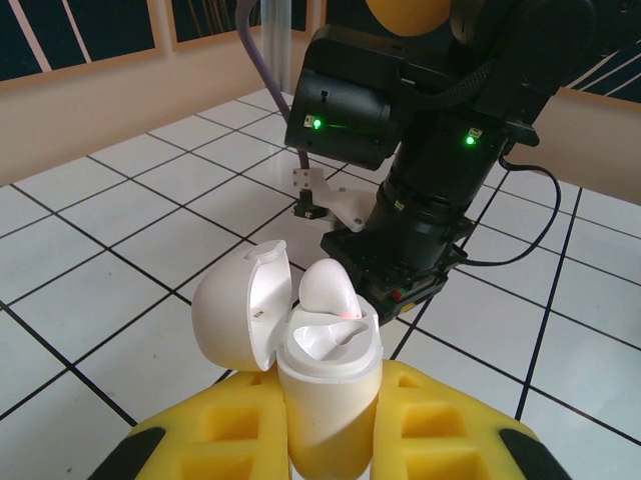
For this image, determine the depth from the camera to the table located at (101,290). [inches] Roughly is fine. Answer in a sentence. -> In camera coordinates, the table located at (101,290) has a depth of 14 inches.
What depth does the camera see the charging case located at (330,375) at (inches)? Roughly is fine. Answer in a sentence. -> The charging case located at (330,375) lies at roughly 3 inches from the camera.
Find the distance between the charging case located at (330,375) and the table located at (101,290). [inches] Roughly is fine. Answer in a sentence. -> A straight line from the charging case located at (330,375) to the table located at (101,290) would be 14 inches long.
